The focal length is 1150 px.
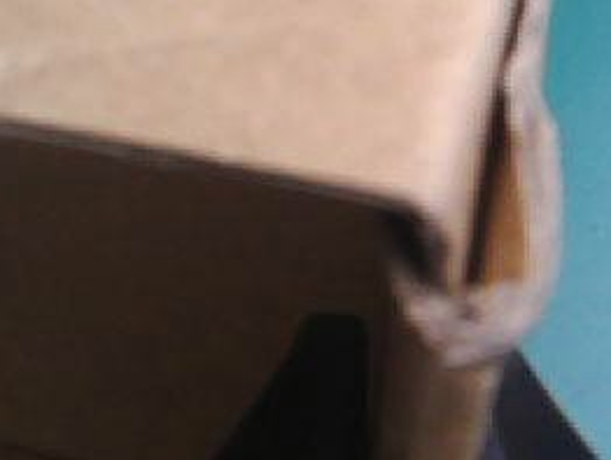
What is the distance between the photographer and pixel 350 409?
0.327 feet

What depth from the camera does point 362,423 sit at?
0.105 meters

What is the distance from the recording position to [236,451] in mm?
93

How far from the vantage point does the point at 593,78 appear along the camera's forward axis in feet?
1.049

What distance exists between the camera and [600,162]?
305 mm

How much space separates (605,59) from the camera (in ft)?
1.060

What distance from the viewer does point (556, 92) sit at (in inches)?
12.49
